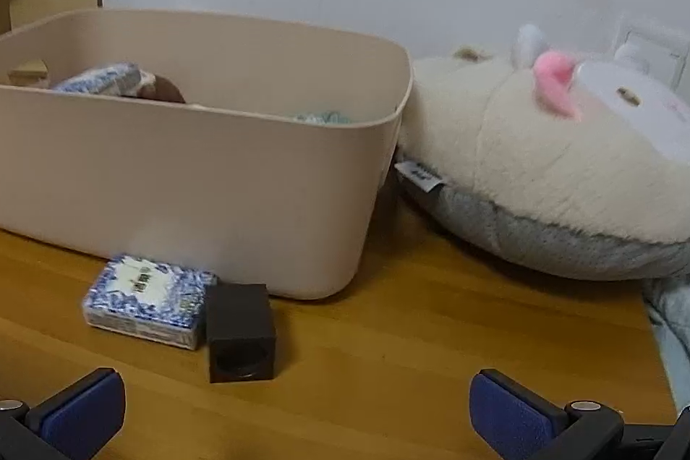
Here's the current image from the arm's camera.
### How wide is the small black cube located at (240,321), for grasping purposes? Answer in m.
approx. 0.03 meters

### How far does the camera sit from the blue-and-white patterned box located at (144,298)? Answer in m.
approx. 0.27 meters

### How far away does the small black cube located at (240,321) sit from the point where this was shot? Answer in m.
approx. 0.25 meters

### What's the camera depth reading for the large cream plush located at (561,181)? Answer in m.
approx. 0.28 meters

